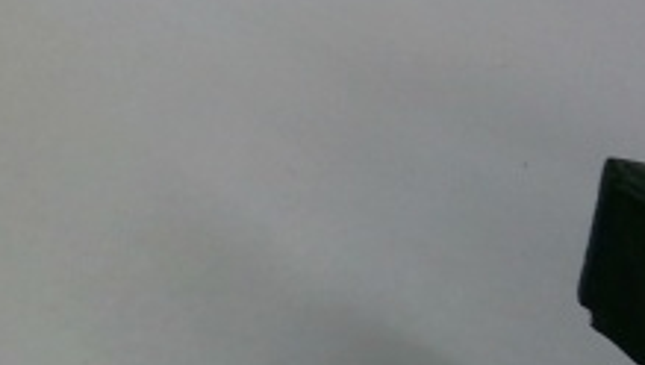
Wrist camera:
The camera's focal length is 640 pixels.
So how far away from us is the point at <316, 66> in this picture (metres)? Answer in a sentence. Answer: In camera coordinates, the point at <316, 66> has a depth of 0.199m.
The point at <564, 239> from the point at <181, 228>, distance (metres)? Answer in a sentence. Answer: The point at <564, 239> and the point at <181, 228> sit about 0.094m from each other.
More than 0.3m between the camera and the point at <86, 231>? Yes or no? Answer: No
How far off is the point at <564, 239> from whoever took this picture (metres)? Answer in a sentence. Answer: The distance between the lens and the point at <564, 239> is 0.166m.
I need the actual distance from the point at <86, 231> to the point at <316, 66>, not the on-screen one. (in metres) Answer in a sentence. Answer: The actual distance between the point at <86, 231> and the point at <316, 66> is close to 0.085m.
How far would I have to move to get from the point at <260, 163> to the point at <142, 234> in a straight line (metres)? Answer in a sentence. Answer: In the real scene, the point at <260, 163> and the point at <142, 234> are separated by 0.038m, point to point.
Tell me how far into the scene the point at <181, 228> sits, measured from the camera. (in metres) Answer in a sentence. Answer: In this image, the depth of the point at <181, 228> is roughly 0.166m.
